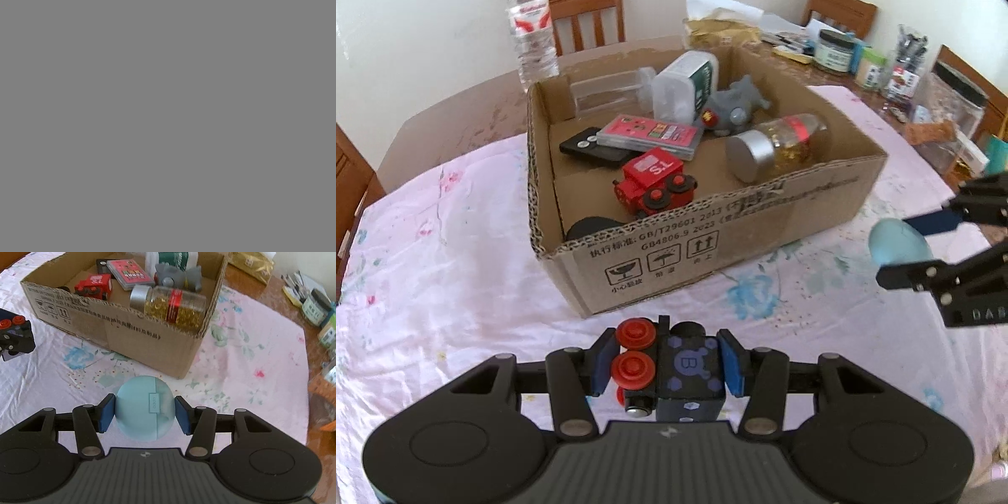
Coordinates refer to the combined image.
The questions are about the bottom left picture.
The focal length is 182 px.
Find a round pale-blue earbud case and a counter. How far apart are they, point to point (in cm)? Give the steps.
Round pale-blue earbud case: at (144, 409), depth ≈ 12.8 cm
Counter: at (248, 340), depth ≈ 25.3 cm
Gap in the image plane ≈ 17.6 cm
Depth gap = 25.3 - 12.8 = 12.5 cm
Total distance = √(gap in the image plane² + depth gap²) = √(17.6² + 12.5²) = 21.6 cm
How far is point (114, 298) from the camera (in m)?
0.261
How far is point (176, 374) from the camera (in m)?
0.202
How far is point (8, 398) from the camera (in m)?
0.181
